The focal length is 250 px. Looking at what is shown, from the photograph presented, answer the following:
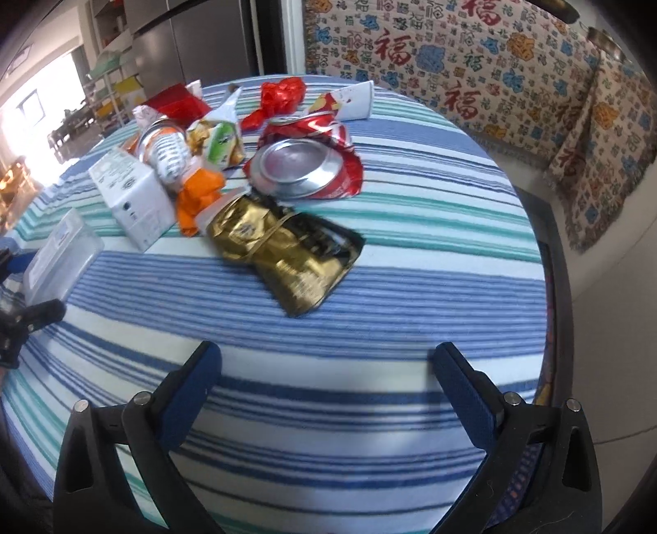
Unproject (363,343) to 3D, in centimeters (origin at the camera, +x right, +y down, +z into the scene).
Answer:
(1.7, 3.4, 11.1)

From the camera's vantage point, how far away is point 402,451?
0.083m

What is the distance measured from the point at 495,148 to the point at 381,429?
89.2 centimetres

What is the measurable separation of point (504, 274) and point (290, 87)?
26.5 cm

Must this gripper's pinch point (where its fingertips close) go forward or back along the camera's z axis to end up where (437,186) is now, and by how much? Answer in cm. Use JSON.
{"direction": "forward", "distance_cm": 4.3}

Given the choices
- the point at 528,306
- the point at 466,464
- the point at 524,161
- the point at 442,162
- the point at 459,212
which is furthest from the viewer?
the point at 524,161

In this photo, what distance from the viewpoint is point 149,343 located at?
0.354 ft

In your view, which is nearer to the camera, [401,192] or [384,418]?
[384,418]

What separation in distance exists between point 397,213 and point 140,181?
0.162 metres

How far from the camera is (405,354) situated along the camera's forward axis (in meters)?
0.107

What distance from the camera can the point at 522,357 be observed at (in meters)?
0.101

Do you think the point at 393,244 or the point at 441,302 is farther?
the point at 393,244

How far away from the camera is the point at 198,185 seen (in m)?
0.133

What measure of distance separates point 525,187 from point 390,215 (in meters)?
0.905

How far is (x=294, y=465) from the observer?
81 millimetres

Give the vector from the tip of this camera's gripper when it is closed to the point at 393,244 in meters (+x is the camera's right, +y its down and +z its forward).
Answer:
(0.038, -0.051, 0.012)

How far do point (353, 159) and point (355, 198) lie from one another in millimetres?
26

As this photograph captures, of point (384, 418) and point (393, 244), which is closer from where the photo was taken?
point (384, 418)

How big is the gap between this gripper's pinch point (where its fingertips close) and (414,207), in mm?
102

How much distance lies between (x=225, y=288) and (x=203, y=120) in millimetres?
115

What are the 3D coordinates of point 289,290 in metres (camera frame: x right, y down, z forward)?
(-0.016, 0.009, 0.109)

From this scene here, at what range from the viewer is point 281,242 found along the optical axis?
11.2 centimetres

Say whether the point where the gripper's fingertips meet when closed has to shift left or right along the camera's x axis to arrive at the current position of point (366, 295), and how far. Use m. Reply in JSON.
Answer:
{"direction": "right", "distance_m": 0.019}

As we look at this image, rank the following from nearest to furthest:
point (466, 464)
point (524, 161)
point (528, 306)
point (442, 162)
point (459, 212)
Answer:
point (466, 464) → point (528, 306) → point (459, 212) → point (442, 162) → point (524, 161)

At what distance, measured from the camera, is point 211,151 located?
0.459 ft

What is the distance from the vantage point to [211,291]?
0.125 meters

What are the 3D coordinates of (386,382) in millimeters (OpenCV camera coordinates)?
(27, 50, 100)
